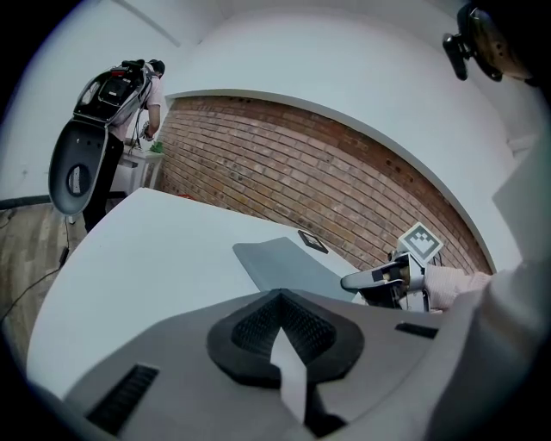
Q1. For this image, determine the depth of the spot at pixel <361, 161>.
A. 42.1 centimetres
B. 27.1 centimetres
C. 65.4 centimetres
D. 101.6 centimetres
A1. C. 65.4 centimetres

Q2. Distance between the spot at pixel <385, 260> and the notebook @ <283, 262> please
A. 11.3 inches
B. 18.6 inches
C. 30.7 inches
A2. C. 30.7 inches

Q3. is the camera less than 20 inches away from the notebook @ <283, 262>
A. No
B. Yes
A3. B. Yes

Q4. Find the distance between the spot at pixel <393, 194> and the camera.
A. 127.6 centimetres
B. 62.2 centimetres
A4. B. 62.2 centimetres

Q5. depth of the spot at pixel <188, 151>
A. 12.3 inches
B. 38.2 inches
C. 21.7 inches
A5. B. 38.2 inches

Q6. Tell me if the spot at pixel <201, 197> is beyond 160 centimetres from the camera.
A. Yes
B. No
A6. B. No

